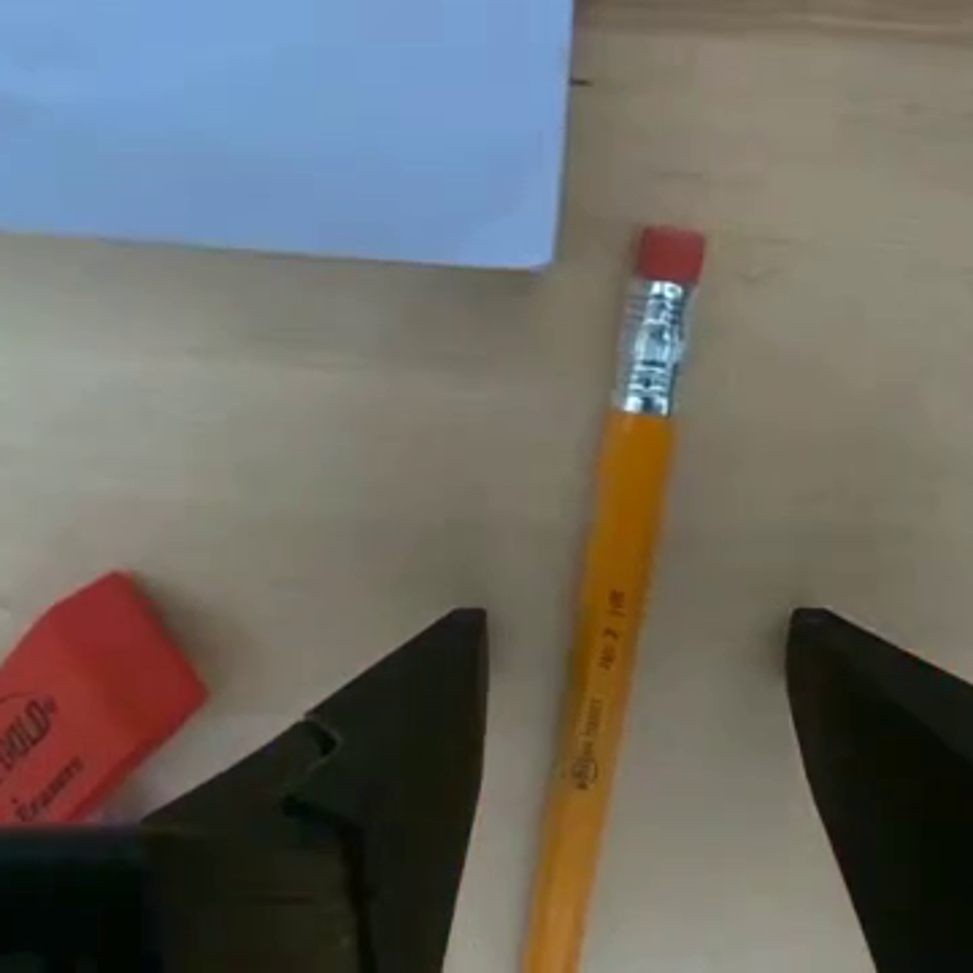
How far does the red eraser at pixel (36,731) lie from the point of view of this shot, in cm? about 10.8 cm
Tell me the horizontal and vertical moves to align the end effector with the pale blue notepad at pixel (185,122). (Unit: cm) 5.0 cm to the left and 6.0 cm up
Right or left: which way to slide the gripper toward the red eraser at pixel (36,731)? left
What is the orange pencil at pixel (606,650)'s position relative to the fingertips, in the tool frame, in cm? 0.6 cm to the left, 0.1 cm down and 0.1 cm back
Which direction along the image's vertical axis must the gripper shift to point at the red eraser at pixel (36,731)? down
